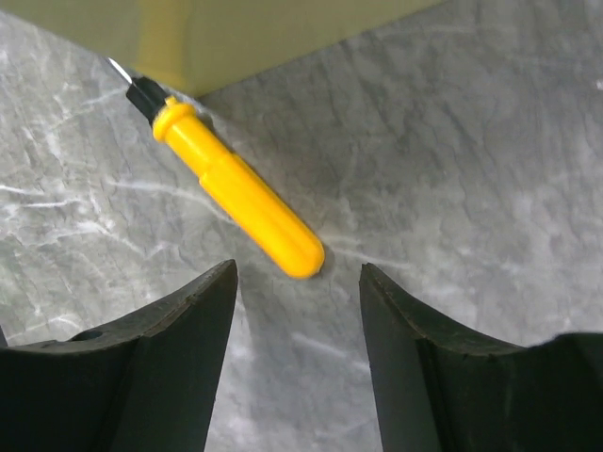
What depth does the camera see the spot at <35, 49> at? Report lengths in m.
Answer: 0.155 meters
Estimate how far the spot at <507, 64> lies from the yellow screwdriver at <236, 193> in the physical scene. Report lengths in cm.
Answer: 11.2 centimeters
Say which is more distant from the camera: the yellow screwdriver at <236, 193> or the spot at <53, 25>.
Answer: The yellow screwdriver at <236, 193>
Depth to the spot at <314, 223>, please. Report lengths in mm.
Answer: 153 millimeters
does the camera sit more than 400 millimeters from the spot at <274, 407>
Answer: Nope
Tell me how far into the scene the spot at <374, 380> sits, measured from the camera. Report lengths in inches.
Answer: 4.6 inches
